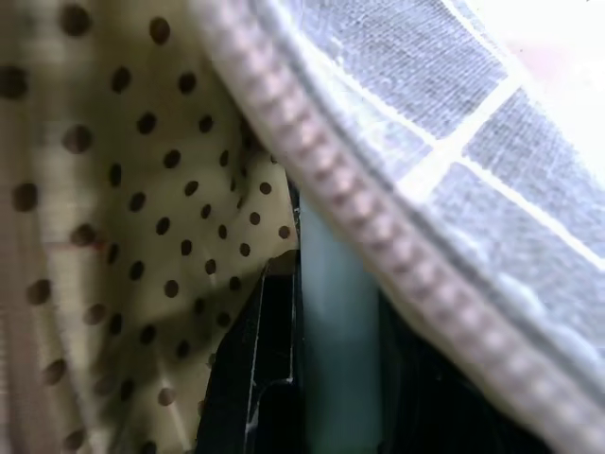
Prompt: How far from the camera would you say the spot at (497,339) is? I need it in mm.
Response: Somewhere near 60 millimetres.

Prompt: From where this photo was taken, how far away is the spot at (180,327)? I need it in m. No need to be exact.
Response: 0.09 metres, roughly.

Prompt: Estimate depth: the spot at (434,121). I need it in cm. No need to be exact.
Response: Somewhere near 7 centimetres.

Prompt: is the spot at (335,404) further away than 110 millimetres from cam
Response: no

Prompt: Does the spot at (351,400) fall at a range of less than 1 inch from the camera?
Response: no

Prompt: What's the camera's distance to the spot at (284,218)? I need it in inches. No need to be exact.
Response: About 4 inches from the camera.

